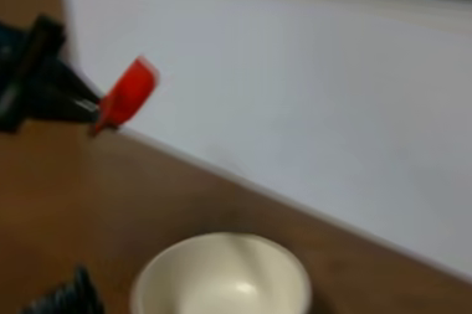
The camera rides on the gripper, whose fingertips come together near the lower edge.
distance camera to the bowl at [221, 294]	0.46 m
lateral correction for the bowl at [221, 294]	left
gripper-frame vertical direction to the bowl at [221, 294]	down
